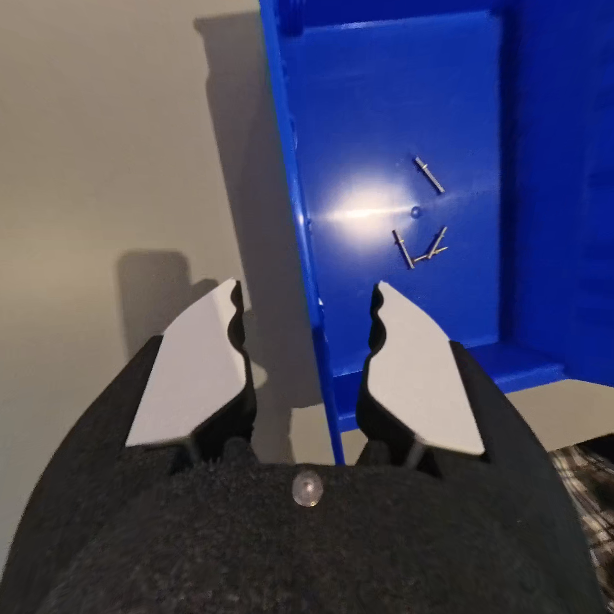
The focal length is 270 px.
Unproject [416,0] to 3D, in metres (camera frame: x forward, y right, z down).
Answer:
(0.172, 0.072, -0.202)

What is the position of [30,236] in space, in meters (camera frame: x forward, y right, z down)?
(0.189, -0.194, -0.050)

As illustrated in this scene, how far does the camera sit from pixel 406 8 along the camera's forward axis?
0.582 feet

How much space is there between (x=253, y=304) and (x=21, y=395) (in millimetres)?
193

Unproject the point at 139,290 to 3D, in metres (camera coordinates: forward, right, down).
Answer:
(0.207, -0.129, -0.014)

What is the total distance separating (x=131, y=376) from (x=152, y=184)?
170 millimetres

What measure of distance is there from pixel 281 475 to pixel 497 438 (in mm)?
50

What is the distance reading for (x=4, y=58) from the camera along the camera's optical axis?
166 millimetres

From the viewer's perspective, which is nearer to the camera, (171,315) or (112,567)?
(112,567)

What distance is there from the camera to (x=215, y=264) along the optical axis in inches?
8.25

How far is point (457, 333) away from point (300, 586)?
253 millimetres

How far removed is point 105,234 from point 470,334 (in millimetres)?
314

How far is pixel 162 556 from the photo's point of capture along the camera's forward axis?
4.2cm

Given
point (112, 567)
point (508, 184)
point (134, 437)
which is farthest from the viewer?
point (508, 184)

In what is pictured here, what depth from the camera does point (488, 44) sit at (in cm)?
19.6

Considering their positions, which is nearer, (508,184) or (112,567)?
(112,567)

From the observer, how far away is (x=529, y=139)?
0.205m

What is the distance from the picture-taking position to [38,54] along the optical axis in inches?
6.57

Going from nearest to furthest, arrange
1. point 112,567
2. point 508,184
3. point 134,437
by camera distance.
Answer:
point 112,567 → point 134,437 → point 508,184

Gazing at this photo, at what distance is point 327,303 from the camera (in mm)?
227

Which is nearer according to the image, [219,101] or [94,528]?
[94,528]

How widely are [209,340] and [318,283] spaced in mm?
144

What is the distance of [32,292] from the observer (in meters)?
0.198
